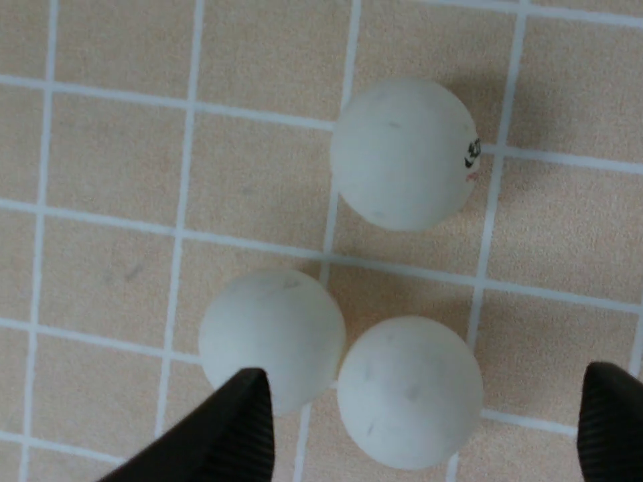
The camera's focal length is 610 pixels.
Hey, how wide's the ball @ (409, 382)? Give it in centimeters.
3.8 cm.
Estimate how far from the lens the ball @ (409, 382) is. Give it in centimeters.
15.0 cm.
